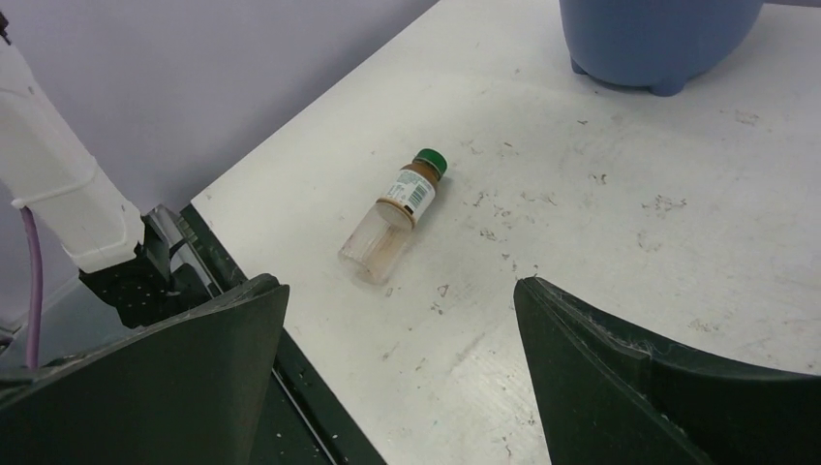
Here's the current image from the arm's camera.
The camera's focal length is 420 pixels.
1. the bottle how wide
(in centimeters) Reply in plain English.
The physical width of the bottle comes out to 5.2 cm.
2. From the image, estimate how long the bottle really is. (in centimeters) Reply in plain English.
The maximum extent of the bottle is roughly 17.1 cm.
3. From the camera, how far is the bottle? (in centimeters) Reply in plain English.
The estimated depth of the bottle from the camera is 46.8 cm.
